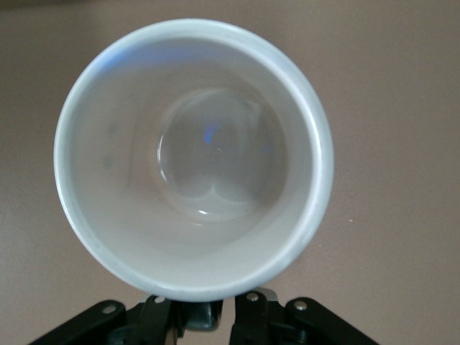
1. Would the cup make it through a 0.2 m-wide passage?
Yes
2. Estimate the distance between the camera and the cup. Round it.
0.18 m
